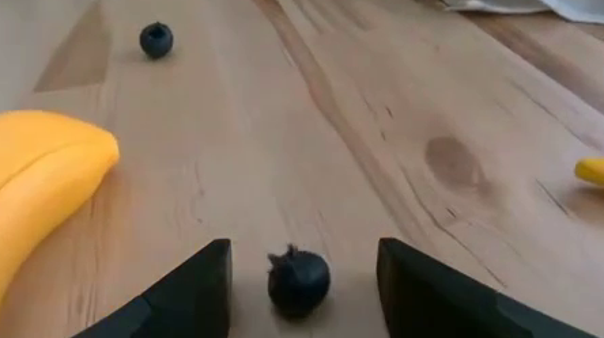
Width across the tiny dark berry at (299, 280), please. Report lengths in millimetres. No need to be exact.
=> About 14 mm
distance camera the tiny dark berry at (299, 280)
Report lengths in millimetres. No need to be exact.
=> About 98 mm
